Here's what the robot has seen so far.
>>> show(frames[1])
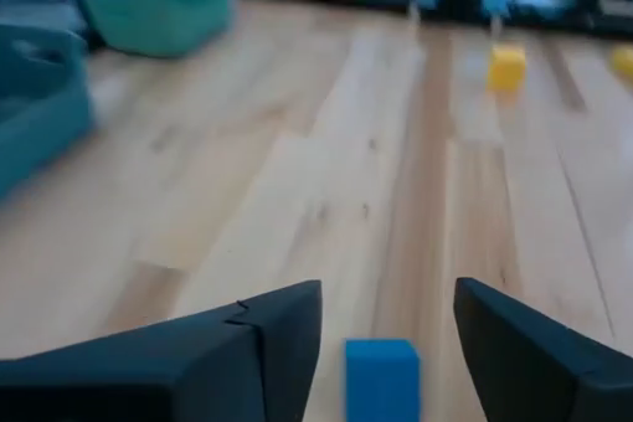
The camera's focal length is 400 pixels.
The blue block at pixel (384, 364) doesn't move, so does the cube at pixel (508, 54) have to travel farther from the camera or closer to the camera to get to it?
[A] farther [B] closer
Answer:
[B] closer
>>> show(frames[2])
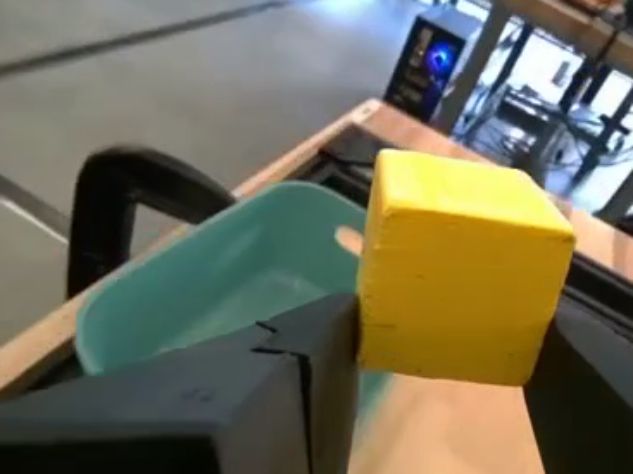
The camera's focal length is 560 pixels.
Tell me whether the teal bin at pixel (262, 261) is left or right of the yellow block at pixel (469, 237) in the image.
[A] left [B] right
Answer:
[A] left
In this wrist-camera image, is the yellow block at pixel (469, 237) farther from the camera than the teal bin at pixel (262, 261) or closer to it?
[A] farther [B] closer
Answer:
[B] closer
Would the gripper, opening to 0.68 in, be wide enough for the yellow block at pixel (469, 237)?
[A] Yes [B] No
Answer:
[B] No
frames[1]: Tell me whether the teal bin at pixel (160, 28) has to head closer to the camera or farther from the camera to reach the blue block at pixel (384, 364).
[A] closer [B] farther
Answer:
[A] closer
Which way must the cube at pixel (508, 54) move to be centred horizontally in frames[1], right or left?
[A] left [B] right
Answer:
[A] left
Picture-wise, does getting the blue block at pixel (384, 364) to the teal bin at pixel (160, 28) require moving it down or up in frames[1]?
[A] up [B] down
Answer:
[A] up
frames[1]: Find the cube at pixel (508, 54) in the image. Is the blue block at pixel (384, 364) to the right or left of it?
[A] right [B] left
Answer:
[B] left
